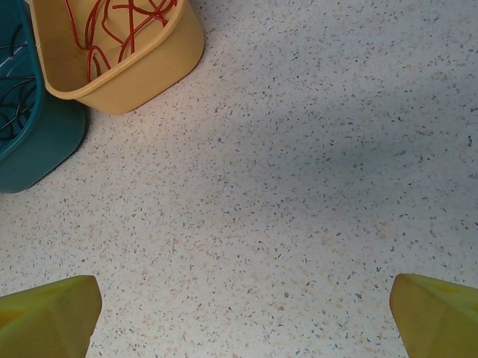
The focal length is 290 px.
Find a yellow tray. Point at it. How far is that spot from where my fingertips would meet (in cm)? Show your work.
Where the fingertips would meet: at (244, 290), depth ≈ 9.3 cm
Yellow tray: at (150, 67), depth ≈ 26.1 cm
Forward = object depth - fingertip depth = 26.1 - 9.3 = 16.8 cm
Right of the fingertips ≈ -8.2 cm
Down from the fingertips ≈ -13.8 cm
Straight-line distance = √(forward² + right² + down²) = √(16.8² + (-8.2)² + (-13.8)²) = 23.2 cm
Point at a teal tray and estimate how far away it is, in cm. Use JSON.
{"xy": [37, 142], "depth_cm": 27.9}
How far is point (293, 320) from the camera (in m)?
0.21
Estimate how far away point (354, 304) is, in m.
0.20
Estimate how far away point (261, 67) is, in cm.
27.5
